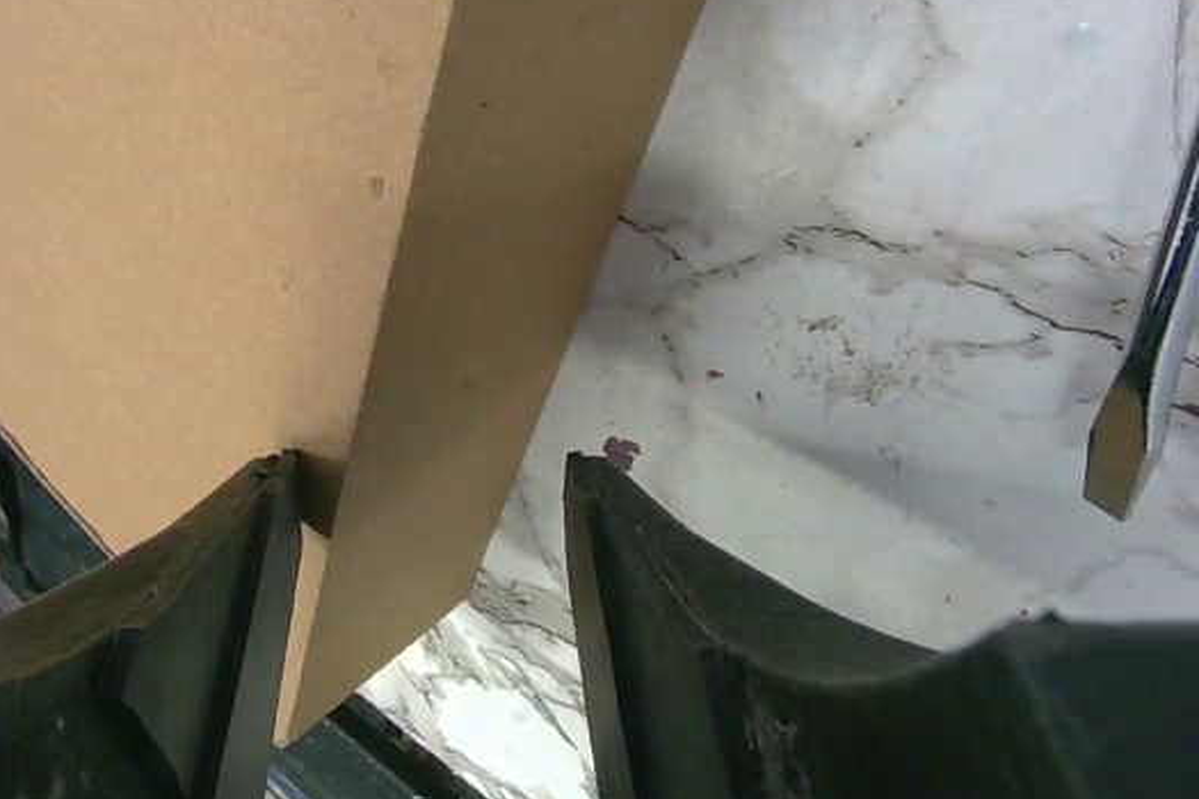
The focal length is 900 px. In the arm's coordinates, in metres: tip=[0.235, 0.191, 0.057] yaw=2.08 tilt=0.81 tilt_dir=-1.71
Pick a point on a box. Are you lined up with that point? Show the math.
Box: pixel (252, 110)
Where the gripper would land if lowered straight down: (593, 380)
Error right in the image ≈ -0.016 m
Error up in the image ≈ 0.060 m
Image right, in the arm's axes = (cos(yaw), sin(yaw)) = (cos(2.08), sin(2.08)) = (-0.487, 0.873)
Image up, in the arm's axes = (-sin(yaw), cos(yaw)) = (-0.873, -0.487)
Move = error right · image right + error up · image up = -0.016 · (-0.487, 0.873) + 0.060 · (-0.873, -0.487) = (-0.045, -0.043) m
Target = tip + move = (0.235, 0.191) + (-0.045, -0.043) = (0.190, 0.148) m
Distance to move = √((-0.045)² + (-0.043)²) = 0.062 m
Lined up (within 0.02 m)? 0.062 ≥ 0.02, so no
